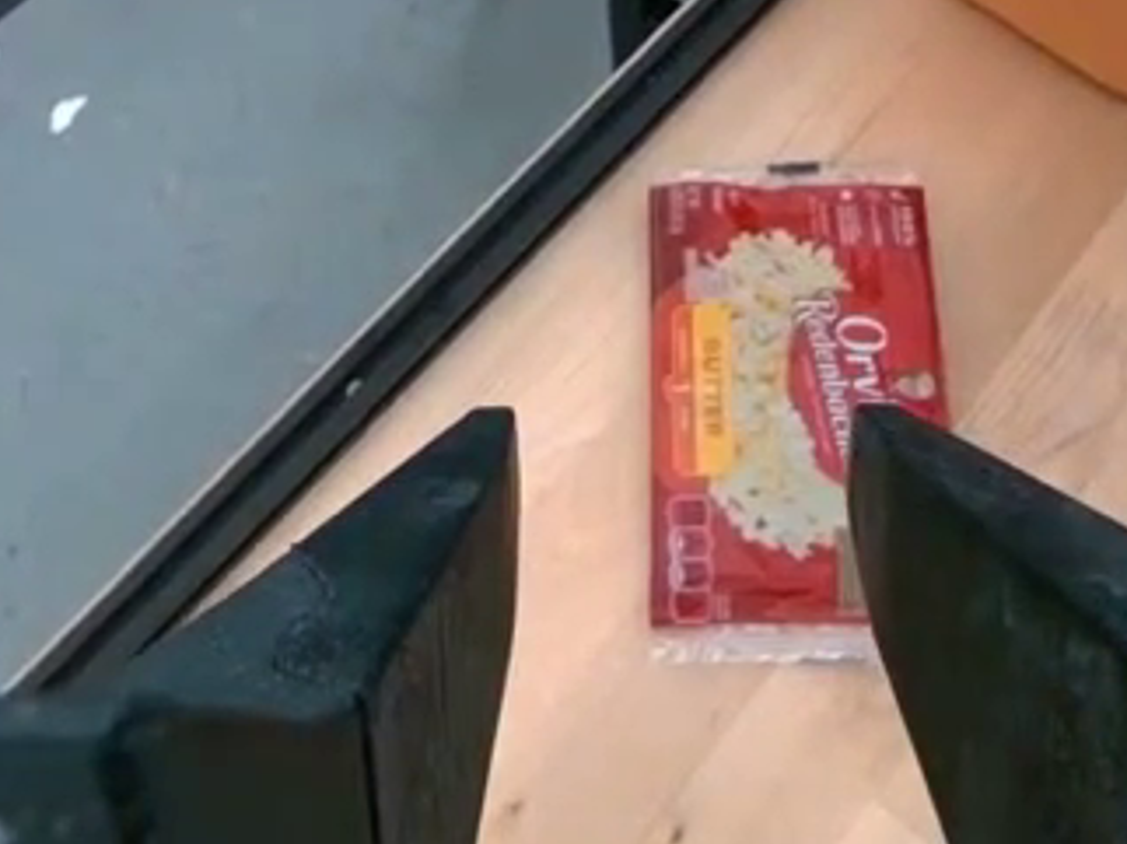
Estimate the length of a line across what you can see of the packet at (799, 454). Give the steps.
Physical size ≈ 17.6 cm
Opposite edges: (799, 166), (799, 660)
Size in the image = 660 - 166 = 494 px
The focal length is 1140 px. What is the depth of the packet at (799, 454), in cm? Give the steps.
Depth = focal length * physical size / size in the image = 1140 * 17.6 / 494 = 40.6 cm
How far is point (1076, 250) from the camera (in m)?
0.42
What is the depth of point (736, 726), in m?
0.36
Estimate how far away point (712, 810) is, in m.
0.35
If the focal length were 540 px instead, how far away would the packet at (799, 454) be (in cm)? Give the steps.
Depth = focal length * physical size / size in the image = 540 * 17.6 / 494 = 19.2 cm
